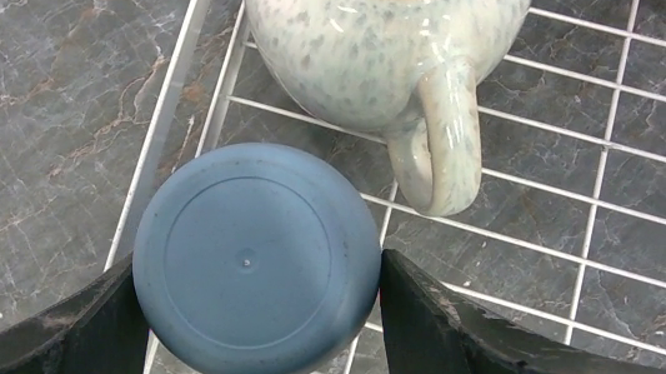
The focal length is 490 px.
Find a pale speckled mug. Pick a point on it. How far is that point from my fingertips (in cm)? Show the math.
Where the fingertips would meet: pixel (267, 261), depth ≈ 14.9 cm
Pale speckled mug: pixel (385, 4), depth ≈ 13.3 cm
Forward = object depth − fingertip depth = 13.3 − 14.9 = -1.6 cm
Right of the fingertips ≈ 3.3 cm
Down from the fingertips ≈ -7.2 cm
Straight-line distance = √(forward² + right² + down²) = √((-1.6)² + 3.3² + (-7.2)²) = 8.1 cm
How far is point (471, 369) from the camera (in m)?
0.08
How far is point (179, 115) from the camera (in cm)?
27.0
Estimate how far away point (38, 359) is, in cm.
7.5
